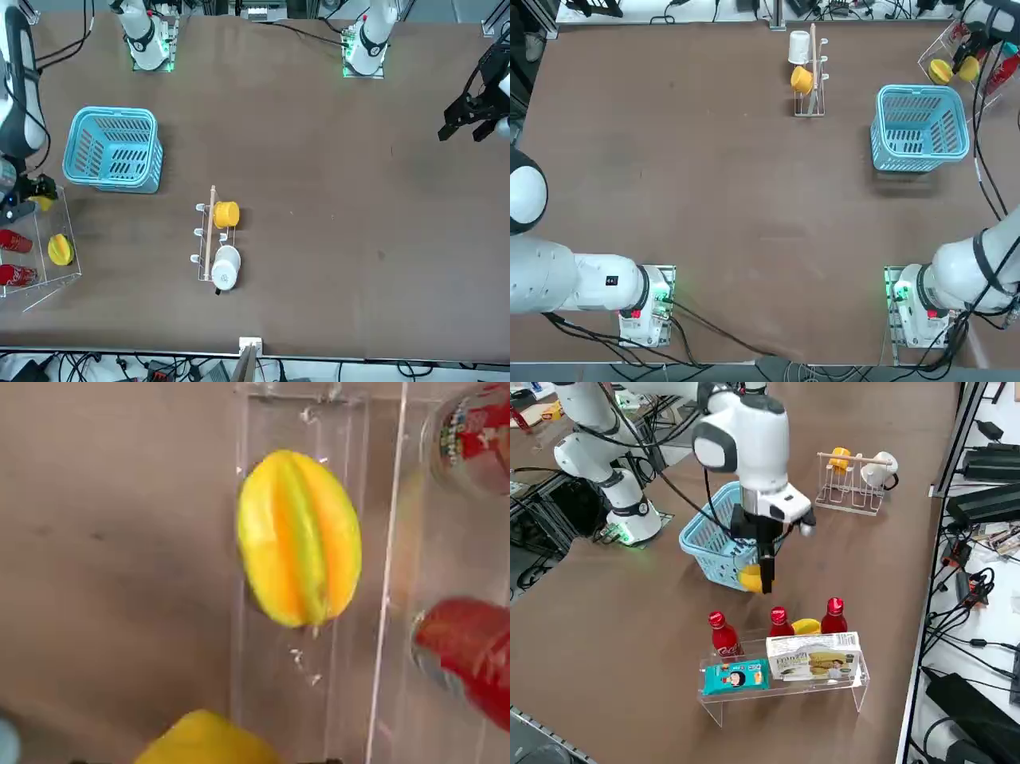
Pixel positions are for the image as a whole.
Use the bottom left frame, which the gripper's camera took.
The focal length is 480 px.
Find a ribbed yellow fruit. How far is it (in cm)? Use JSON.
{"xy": [300, 540], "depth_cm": 25.5}
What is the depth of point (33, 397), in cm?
27.9
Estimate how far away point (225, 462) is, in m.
0.303
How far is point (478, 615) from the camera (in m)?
0.228
